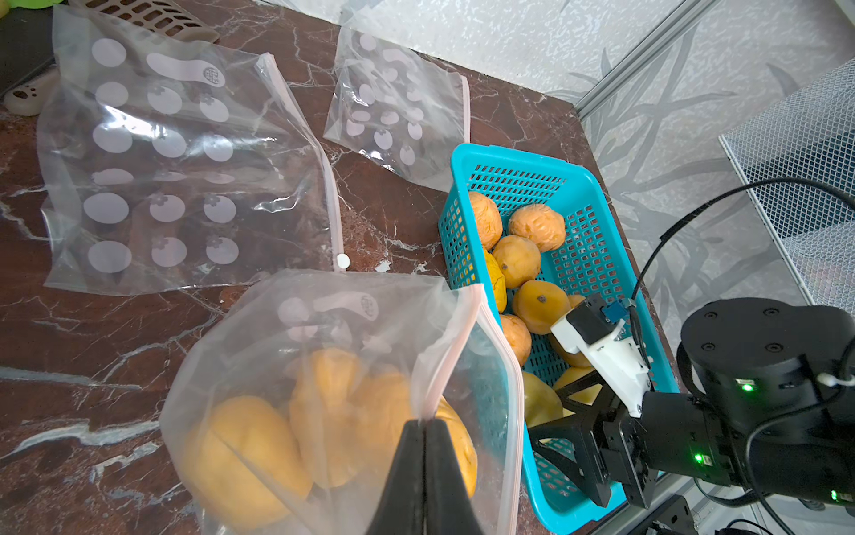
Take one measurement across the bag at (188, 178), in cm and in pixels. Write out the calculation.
Real size ≈ 23.8 cm
Opposite edges: (181, 42), (195, 287)
Size in the image = sqrt((195 - 181)^2 + (287 - 42)^2) = 245 px
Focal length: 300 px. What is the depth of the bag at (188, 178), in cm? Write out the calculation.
Depth = focal length * real size / size in the image = 300 * 23.8 / 245 = 29.1 cm
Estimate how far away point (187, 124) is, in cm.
29.3
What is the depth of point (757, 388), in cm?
16.9
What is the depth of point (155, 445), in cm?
22.3
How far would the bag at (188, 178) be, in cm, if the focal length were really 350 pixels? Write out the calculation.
Depth = focal length * real size / size in the image = 350 * 23.8 / 245 = 34.0 cm
